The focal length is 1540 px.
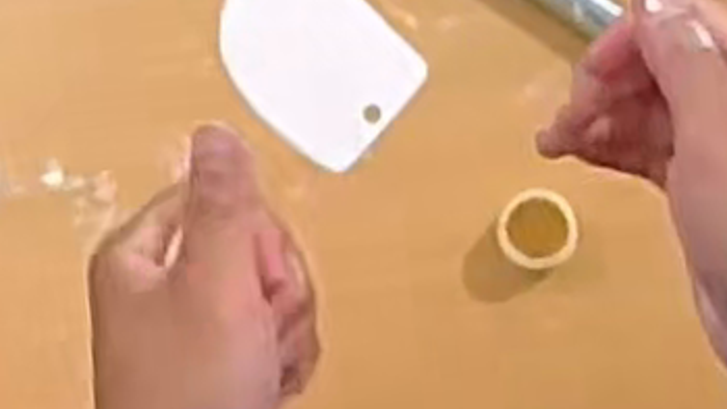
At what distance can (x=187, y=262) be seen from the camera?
1.570 ft

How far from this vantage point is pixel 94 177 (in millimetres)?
827

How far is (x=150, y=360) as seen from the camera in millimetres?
477

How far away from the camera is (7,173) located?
0.84 metres

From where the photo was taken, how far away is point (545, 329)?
80.4 cm

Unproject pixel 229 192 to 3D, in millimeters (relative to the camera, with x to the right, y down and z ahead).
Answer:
(-42, -4, 480)

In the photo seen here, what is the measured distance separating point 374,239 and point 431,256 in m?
0.03

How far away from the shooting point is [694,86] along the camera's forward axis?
483mm

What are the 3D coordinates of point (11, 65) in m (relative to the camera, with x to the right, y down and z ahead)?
(-0.191, -0.075, 0.843)

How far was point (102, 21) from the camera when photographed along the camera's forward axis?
84.0cm

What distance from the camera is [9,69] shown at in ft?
2.77

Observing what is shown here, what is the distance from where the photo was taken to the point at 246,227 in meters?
0.48

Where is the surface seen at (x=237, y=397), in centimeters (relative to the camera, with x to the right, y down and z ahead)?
(-3.8, 5.9, 47.4)
